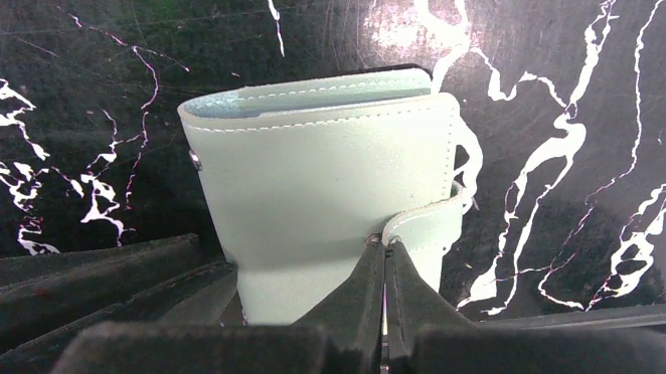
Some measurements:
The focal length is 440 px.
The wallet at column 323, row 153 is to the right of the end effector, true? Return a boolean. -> False
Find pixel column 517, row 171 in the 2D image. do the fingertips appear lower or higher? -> Lower
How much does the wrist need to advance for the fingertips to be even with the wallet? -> About 11 millimeters
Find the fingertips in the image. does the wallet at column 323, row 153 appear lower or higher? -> Higher
